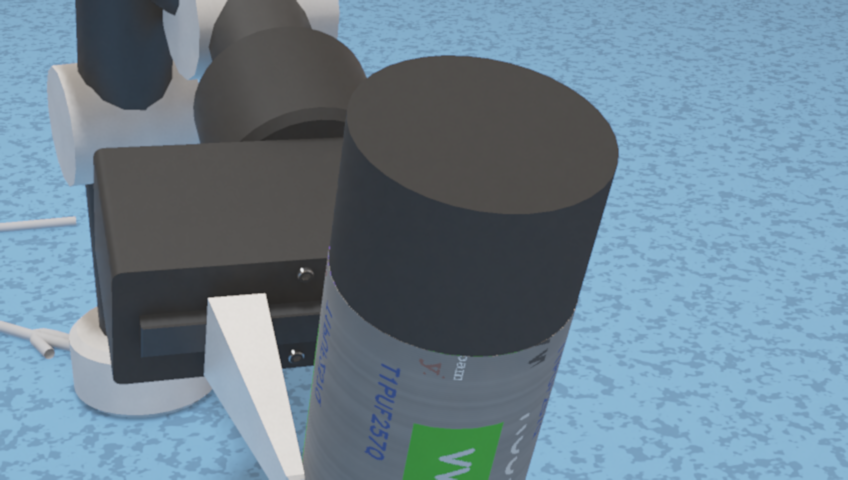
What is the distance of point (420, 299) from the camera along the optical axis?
10.75 inches

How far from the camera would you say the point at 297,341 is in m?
0.39

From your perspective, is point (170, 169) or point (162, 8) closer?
point (170, 169)

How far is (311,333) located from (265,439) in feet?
0.17

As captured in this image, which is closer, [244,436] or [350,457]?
[350,457]

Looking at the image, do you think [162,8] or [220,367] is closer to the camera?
[220,367]

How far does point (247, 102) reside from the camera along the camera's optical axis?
43.4 centimetres

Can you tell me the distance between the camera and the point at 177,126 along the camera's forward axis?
57.6cm

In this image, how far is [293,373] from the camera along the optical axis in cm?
66.2

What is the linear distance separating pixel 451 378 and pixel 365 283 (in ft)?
0.10

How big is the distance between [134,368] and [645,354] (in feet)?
1.19

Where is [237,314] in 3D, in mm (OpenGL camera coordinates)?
(-54, -21, -369)

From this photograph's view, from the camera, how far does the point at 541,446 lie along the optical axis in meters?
0.60

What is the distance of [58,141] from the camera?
59.3 centimetres

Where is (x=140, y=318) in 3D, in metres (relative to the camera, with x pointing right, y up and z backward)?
(-0.083, -0.023, -0.375)

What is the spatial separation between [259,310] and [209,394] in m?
0.28

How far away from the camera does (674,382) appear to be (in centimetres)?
65.9

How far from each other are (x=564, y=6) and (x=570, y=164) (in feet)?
3.78

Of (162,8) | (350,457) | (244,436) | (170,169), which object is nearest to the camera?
(350,457)

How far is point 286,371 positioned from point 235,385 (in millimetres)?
301

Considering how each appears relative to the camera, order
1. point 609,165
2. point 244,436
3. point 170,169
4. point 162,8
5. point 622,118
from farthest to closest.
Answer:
point 622,118, point 162,8, point 170,169, point 244,436, point 609,165

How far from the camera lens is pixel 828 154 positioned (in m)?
0.97

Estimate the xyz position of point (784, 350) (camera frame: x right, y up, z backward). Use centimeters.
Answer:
(19.4, -5.9, -69.2)
